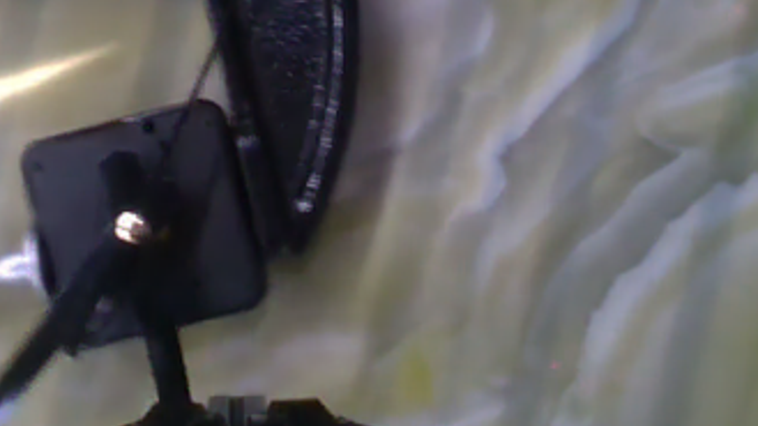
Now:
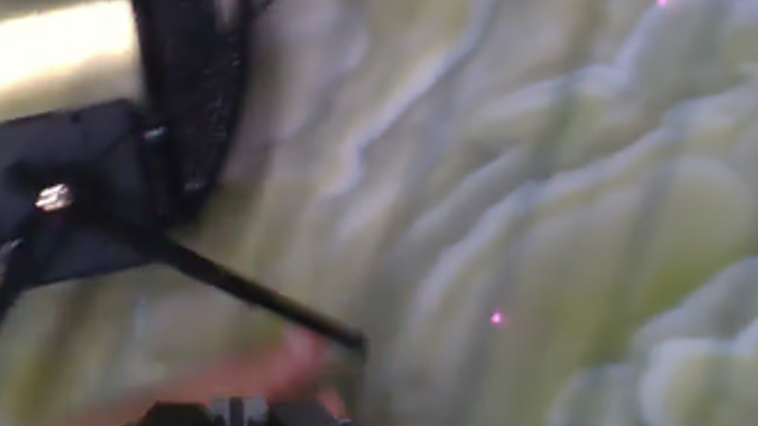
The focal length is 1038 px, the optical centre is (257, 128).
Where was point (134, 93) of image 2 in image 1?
[216, 93]
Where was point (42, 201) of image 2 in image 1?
[110, 234]
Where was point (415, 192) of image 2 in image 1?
[569, 205]
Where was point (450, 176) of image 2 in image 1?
[611, 183]
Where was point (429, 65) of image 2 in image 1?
[578, 47]
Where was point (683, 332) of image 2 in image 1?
out of view
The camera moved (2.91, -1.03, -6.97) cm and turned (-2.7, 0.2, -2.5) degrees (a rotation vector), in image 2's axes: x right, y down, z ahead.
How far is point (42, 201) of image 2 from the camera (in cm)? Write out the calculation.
In image 1: (110, 234)
Lens distortion: small
Corrected for the turn = (110, 234) rotated by (2.7, -0.2, 2.5) degrees = (103, 178)
Disparity in x = 103 - 42 = 61 px
Pixels from centre = 103 - 257 = -154 px
Depth = (focal length * move right - pixels from centre * move ahead) / disparity = (1038 * 2.91 - (-154) * (-6.97)) / 61 = (3020.58 - 1073.38) / 61 = 1947.2 / 61 = 31.9 cm
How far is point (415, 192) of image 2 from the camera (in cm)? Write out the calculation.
In image 1: (569, 205)
Lens distortion: small
Corrected for the turn = (569, 205) rotated by (2.7, -0.2, 2.5) degrees = (562, 169)
Disparity in x = 562 - 415 = 147 px
Pixels from centre = 562 - 257 = 305 px
Depth = (focal length * move right - pixels from centre * move ahead) / disparity = (1038 * 2.91 - 305 * (-6.97)) / 147 = (3020.58 - (-2125.85)) / 147 = 5146.43 / 147 = 35.0 cm
